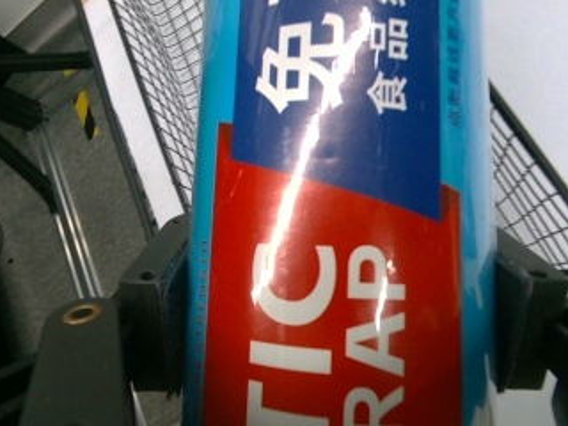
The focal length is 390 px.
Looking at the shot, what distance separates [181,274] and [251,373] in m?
0.025

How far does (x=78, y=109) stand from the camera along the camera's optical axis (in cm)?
117.3

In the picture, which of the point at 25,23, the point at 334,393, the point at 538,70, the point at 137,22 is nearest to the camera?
the point at 334,393

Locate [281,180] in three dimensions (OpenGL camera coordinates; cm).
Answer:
(0.0, 0.6, -6.5)

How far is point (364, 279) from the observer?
6.1 cm

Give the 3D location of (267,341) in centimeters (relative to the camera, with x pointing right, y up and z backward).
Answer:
(-0.3, -2.1, -6.3)

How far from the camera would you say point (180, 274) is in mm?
77

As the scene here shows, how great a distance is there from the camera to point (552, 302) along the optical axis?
6.9 centimetres

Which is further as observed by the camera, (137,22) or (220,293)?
(137,22)

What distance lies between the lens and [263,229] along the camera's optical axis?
0.213ft

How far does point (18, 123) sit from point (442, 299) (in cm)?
143.9

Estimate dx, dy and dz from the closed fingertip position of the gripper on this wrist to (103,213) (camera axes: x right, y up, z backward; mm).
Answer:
(-516, 5, -967)

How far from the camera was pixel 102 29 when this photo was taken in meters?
0.339

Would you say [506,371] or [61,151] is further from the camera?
[61,151]

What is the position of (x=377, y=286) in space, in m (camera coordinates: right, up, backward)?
(0.015, -0.012, -0.061)

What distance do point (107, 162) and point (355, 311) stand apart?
117.7 cm

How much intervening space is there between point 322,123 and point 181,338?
0.052 metres

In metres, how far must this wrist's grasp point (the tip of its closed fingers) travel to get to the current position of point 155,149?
0.222

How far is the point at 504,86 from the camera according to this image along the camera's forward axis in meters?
0.224

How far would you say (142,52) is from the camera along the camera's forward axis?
245 millimetres

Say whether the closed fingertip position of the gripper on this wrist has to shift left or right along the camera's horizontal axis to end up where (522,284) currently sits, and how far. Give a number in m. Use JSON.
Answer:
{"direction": "right", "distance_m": 0.034}

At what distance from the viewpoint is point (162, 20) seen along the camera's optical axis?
0.322 metres

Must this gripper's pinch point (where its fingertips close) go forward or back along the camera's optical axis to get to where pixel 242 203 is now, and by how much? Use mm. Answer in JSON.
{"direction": "back", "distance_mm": 47}

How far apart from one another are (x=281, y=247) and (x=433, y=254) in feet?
0.082

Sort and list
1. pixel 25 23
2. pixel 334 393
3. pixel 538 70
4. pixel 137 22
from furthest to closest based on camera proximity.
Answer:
pixel 25 23 → pixel 137 22 → pixel 538 70 → pixel 334 393

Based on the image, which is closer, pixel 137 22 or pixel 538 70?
pixel 538 70

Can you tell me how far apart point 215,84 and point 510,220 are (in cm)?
19.7
